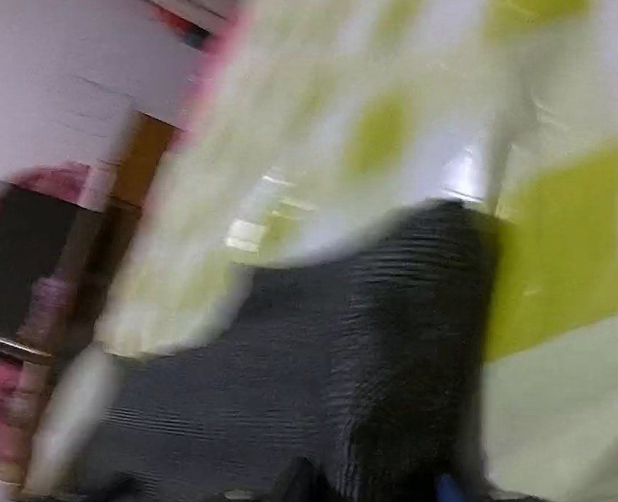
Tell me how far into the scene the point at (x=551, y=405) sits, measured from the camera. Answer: 0.116 m
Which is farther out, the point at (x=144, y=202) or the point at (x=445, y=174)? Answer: the point at (x=144, y=202)
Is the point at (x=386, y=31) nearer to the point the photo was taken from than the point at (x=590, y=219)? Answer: no
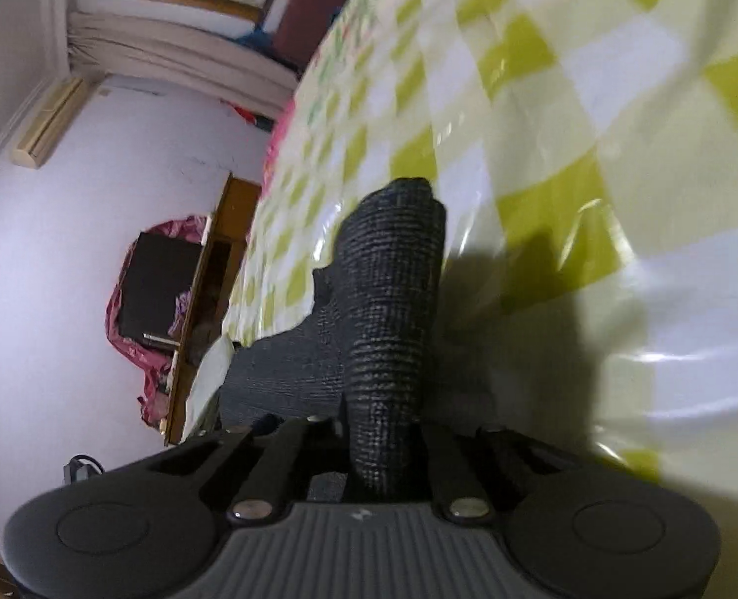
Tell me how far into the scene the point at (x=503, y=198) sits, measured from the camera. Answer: 0.154 m
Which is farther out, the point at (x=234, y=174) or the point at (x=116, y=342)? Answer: the point at (x=234, y=174)
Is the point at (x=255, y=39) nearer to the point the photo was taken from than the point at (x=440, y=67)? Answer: no
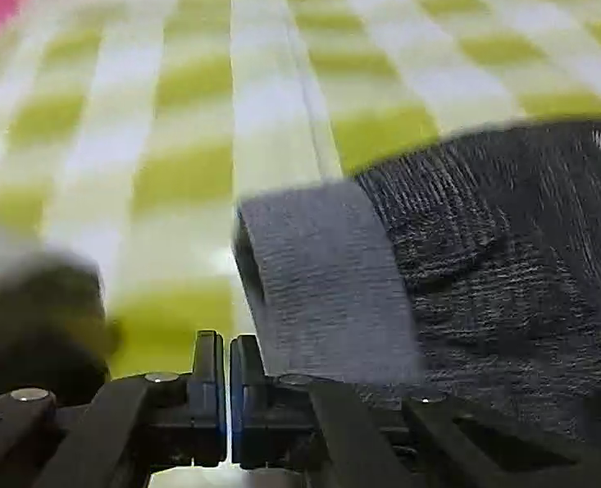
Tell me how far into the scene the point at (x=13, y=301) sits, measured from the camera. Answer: 0.189 m
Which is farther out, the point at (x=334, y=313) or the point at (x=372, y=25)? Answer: the point at (x=372, y=25)
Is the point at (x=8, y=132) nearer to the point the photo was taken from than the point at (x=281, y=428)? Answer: no
